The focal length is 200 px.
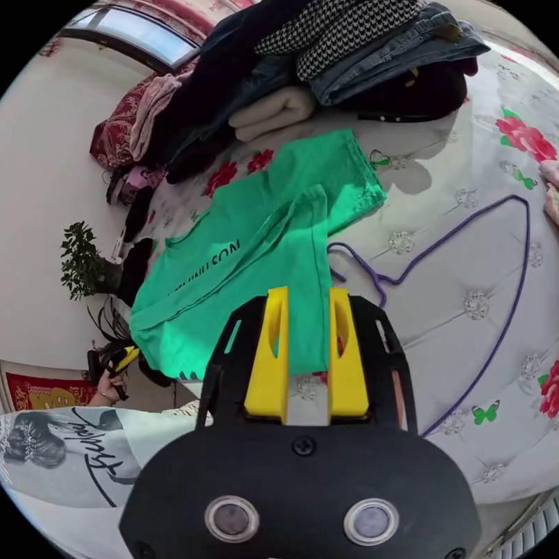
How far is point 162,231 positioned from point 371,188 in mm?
728

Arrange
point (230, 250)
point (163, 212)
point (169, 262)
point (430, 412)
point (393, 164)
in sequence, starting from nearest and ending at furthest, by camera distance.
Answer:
point (430, 412) → point (393, 164) → point (230, 250) → point (169, 262) → point (163, 212)

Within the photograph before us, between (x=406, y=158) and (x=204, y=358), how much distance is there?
18.76 inches

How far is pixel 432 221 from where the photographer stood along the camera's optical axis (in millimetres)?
186

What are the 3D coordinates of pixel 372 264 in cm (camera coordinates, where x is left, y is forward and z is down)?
(-11.0, 21.8, -1.9)

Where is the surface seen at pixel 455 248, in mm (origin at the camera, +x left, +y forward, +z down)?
(-197, 165, -40)

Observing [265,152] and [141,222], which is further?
[141,222]

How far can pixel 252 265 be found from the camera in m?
0.324

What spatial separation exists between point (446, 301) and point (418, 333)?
0.156 feet

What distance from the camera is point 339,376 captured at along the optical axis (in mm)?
64

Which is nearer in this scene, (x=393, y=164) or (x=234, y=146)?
(x=393, y=164)

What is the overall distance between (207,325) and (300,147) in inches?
14.60

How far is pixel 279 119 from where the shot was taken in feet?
1.242

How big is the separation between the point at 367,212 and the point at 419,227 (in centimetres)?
7.2

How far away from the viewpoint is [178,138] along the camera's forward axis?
20.22 inches

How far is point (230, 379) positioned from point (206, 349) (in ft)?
1.020

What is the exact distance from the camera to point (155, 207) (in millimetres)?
855

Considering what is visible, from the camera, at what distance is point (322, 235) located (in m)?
0.254

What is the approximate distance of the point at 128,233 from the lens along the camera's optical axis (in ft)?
3.221

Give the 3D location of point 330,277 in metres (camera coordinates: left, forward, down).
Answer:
(-0.066, 0.245, -0.004)

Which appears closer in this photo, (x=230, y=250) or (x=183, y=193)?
(x=230, y=250)

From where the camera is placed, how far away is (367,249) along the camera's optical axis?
22.6 centimetres

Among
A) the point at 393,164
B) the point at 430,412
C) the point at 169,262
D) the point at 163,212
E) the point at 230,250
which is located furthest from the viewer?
the point at 163,212
